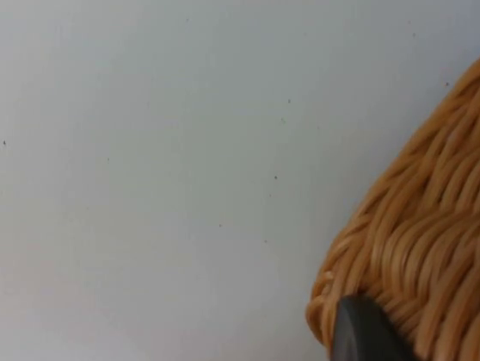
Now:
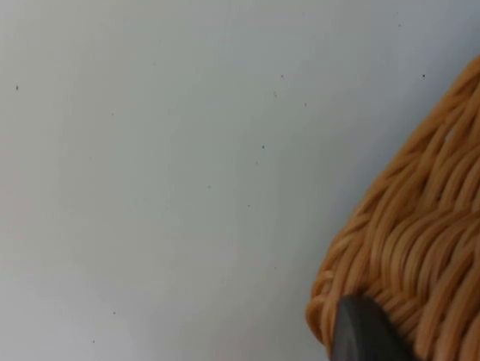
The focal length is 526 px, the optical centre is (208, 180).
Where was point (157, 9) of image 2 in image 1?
[154, 52]
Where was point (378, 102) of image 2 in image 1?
[402, 124]
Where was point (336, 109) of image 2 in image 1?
[358, 136]
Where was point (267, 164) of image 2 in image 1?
[288, 200]
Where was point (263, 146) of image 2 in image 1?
[281, 183]
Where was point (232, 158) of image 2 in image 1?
[248, 199]
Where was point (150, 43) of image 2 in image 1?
[149, 88]
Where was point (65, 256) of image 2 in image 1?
[75, 319]
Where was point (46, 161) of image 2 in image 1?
[48, 220]
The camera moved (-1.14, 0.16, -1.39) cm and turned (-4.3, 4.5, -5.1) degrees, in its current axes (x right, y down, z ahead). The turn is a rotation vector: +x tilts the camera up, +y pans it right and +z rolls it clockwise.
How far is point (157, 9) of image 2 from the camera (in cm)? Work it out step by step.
In image 1: (154, 52)
Lens distortion: small
With the camera's turn undone = (154, 52) rotated by (4.3, -4.5, 5.1) degrees = (124, 1)
Disparity in x = 124 - 157 = -33 px
Pixels from centre = 124 - 208 = -84 px
Depth = (focal length * move right - pixels from centre * move ahead) / disparity = (526 * (-1.14) - (-84) * (-1.39)) / (-33) = (-599.64 - 116.76) / (-33) = -716.4 / (-33) = 21.7 cm
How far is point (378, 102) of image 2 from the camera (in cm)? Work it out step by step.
In image 1: (402, 124)
Lens distortion: small
With the camera's turn undone = (402, 124) rotated by (4.3, -4.5, 5.1) degrees = (364, 101)
Disparity in x = 364 - 378 = -14 px
Pixels from centre = 364 - 208 = 156 px
Depth = (focal length * move right - pixels from centre * move ahead) / disparity = (526 * (-1.14) - 156 * (-1.39)) / (-14) = (-599.64 - (-216.84)) / (-14) = -382.8 / (-14) = 27.3 cm
